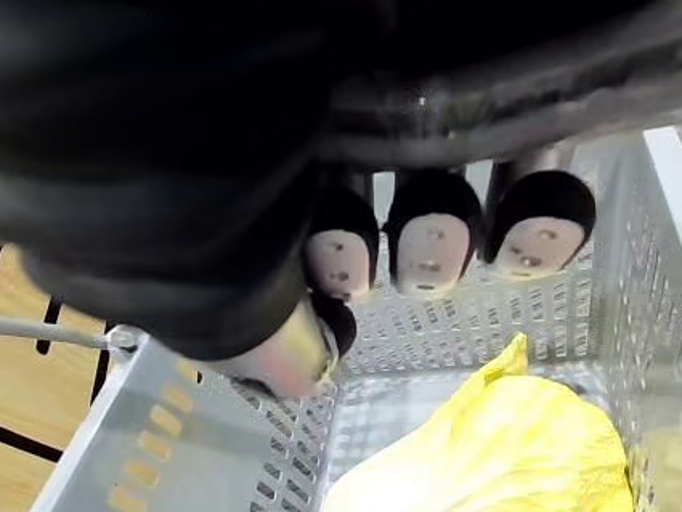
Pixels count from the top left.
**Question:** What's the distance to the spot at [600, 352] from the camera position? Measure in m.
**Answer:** 0.305

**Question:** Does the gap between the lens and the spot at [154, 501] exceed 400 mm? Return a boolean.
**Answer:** False

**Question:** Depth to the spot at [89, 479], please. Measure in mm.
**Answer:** 199

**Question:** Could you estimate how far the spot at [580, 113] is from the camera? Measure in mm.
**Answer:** 64

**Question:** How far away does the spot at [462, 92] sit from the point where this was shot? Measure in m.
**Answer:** 0.067

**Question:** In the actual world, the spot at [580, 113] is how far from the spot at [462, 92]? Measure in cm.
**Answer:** 1.5

